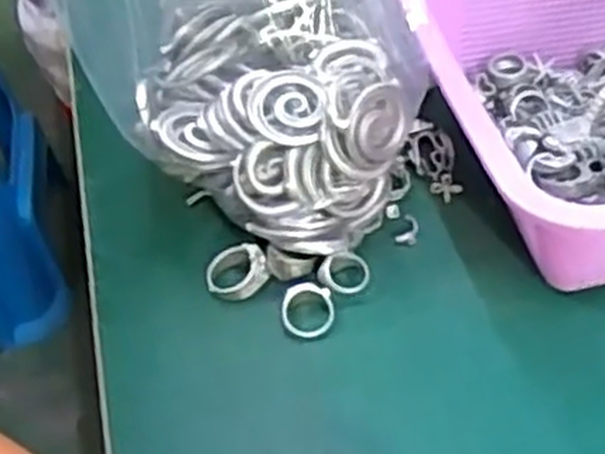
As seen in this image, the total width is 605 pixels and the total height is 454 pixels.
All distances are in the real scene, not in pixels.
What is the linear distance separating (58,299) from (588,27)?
98.6 centimetres

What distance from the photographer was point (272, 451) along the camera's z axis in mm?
373

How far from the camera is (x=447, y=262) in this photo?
1.426 ft

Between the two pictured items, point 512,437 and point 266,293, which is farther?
point 266,293

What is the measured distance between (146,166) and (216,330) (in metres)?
0.11

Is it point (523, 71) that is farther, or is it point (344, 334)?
point (523, 71)

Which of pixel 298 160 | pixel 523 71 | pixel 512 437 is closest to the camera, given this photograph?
pixel 512 437

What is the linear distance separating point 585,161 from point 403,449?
6.79 inches

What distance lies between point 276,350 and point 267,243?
0.05m

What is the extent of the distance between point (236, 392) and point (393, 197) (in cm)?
13.1

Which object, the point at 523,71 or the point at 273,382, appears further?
the point at 523,71

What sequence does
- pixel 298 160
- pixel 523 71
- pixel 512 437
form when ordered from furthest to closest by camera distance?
pixel 523 71 > pixel 298 160 > pixel 512 437

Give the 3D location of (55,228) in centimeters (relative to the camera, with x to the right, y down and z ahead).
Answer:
(-42.0, -0.1, 166.8)

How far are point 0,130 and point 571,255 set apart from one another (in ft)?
4.30

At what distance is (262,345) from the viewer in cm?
41.2

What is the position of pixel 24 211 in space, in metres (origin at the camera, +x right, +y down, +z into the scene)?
(-0.369, -0.024, 1.308)

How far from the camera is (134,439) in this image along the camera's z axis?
1.247ft

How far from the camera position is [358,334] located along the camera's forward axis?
1.361ft

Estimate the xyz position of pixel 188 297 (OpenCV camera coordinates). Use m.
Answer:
(-0.051, 0.032, 0.432)

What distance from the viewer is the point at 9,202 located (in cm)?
127.2

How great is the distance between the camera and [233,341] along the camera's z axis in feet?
1.36

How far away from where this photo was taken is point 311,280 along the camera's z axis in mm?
425

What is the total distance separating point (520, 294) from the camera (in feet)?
1.38
